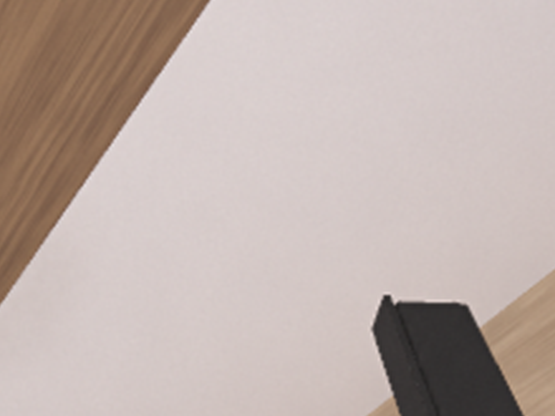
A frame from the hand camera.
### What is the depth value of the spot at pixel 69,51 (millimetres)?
294 mm

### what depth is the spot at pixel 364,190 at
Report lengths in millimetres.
392 mm

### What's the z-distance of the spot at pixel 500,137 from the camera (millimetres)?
385 mm

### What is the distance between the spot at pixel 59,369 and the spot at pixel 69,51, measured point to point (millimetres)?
266 mm

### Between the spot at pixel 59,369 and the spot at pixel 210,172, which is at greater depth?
the spot at pixel 59,369

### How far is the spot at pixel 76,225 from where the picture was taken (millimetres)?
367 mm

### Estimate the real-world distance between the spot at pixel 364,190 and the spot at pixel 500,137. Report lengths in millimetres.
79 mm

